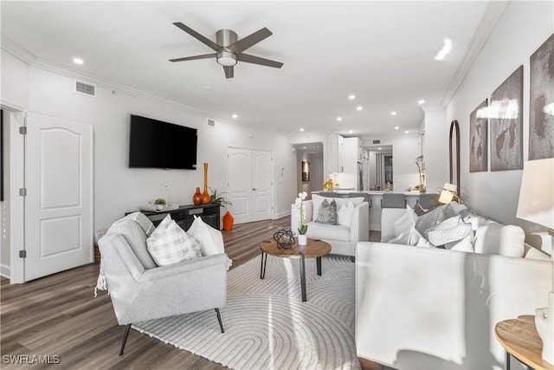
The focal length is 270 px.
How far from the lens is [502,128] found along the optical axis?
2240mm

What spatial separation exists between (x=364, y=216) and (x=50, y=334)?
12.1 feet

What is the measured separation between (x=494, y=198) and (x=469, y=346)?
1629 millimetres

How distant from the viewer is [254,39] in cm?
243

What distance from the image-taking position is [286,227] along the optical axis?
21.7 feet

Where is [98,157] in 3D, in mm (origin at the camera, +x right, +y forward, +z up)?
(-2654, 3977, 411)

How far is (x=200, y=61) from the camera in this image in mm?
3369

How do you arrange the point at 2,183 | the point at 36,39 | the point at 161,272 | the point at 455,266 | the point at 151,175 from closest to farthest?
the point at 455,266 → the point at 161,272 → the point at 36,39 → the point at 2,183 → the point at 151,175

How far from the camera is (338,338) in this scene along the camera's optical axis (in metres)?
1.99

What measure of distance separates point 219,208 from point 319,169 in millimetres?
7042

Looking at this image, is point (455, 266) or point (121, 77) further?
point (121, 77)

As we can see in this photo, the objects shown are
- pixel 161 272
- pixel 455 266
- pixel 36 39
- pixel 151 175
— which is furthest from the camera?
pixel 151 175

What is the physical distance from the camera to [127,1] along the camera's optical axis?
225cm

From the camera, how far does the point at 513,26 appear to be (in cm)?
205

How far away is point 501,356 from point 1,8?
4368mm

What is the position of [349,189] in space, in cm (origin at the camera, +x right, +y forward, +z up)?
(199, 738, -12)

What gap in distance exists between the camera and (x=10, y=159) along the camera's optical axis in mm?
3170

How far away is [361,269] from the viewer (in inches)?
63.0

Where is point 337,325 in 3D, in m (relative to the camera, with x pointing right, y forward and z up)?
(0.48, 2.16, -1.13)

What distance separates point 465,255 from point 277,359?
1.30m

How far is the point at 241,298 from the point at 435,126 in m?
5.18
